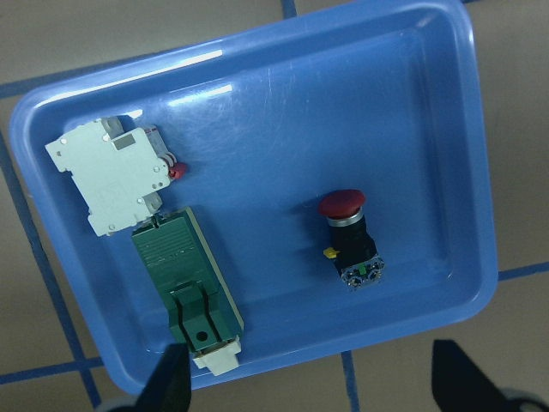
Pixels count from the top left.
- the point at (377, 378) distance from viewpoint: 38.3 centimetres
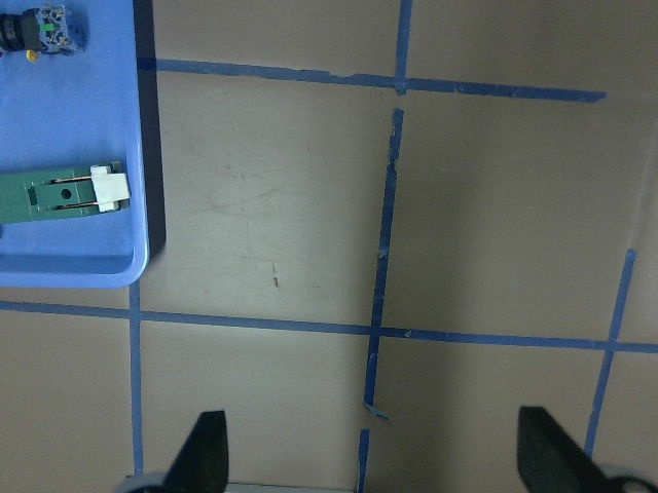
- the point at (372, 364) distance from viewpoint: 48.7 centimetres
